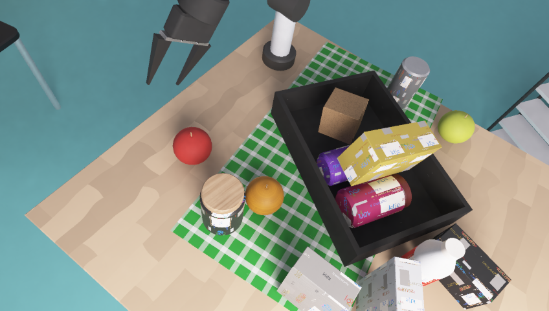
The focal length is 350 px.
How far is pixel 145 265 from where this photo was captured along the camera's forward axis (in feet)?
2.01

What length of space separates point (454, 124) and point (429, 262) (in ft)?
1.27

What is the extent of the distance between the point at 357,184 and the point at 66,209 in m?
0.55

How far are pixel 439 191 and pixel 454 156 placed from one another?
0.497 feet

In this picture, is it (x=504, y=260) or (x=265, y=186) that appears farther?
(x=504, y=260)

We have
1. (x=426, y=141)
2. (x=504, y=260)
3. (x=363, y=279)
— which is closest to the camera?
(x=363, y=279)

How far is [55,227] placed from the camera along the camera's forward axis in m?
0.63

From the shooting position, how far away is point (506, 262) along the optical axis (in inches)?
27.68

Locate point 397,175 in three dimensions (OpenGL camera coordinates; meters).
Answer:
(0.246, -0.039, -0.697)

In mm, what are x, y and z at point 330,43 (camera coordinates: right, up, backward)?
(158, 315, -987)

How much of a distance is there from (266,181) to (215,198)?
4.61 inches

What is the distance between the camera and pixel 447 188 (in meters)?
0.70

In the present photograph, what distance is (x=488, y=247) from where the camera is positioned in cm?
71.5

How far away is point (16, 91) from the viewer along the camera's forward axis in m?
1.77

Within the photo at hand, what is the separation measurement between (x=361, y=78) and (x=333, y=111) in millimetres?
190

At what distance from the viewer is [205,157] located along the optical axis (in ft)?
2.30

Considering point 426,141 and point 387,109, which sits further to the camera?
point 387,109

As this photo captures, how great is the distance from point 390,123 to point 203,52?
45.8 centimetres

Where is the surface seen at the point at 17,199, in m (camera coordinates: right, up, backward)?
(-1.092, -0.185, -1.483)

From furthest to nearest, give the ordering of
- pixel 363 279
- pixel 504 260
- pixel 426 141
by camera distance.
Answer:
pixel 504 260, pixel 426 141, pixel 363 279

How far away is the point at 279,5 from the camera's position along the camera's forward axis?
0.76 m

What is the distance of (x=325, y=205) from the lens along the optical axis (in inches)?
26.20
